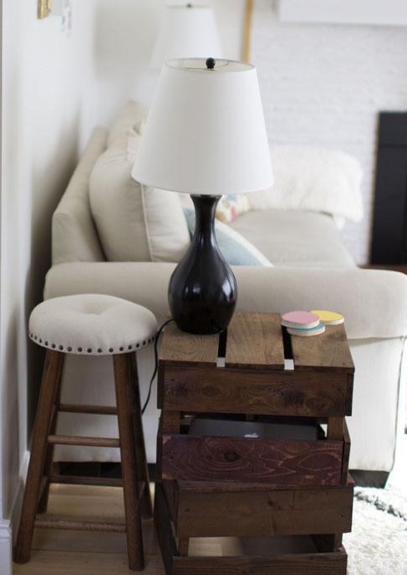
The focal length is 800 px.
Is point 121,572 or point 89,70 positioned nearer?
point 121,572

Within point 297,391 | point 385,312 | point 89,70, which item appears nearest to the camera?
point 297,391

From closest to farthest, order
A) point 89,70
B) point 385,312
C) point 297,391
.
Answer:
1. point 297,391
2. point 385,312
3. point 89,70

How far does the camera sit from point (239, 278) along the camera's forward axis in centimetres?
226

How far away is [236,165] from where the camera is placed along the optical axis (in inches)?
72.9

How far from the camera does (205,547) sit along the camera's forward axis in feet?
7.23

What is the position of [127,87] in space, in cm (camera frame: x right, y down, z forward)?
(-46, -120, 482)

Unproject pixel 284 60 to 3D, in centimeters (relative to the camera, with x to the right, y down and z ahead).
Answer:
(48, -135, 477)

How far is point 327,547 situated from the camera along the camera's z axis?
2.04 metres

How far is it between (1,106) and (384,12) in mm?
3271

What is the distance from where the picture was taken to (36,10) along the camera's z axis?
7.55 feet

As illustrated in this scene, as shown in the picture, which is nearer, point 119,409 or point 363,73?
point 119,409

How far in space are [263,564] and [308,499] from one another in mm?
200

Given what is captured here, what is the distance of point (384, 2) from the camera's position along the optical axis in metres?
4.47

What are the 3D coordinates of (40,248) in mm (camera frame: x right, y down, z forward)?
(-510, -122, 2509)

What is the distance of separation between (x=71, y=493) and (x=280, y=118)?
10.0ft

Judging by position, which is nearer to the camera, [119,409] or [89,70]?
[119,409]

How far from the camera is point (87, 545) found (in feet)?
7.18

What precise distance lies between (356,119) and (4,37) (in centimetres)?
340

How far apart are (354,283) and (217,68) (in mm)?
714

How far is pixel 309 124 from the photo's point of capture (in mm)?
4864

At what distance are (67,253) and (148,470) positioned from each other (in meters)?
0.71

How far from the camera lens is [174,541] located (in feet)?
6.56
